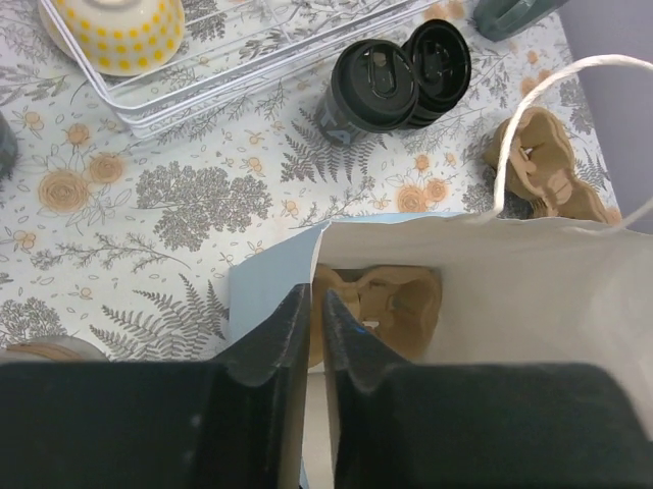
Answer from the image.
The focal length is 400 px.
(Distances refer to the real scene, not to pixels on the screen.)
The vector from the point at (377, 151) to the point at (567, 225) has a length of 27 centimetres.
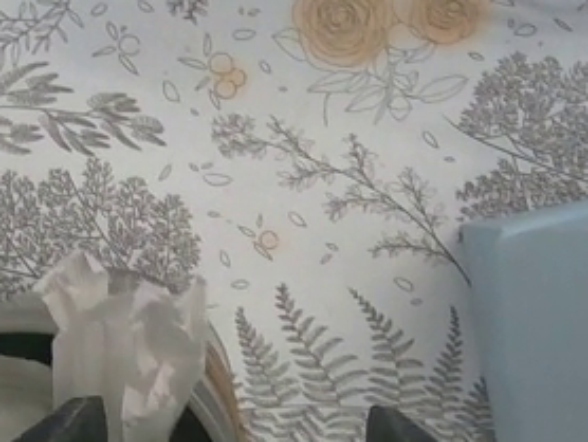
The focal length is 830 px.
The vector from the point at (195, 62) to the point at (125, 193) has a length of 6 centimetres.
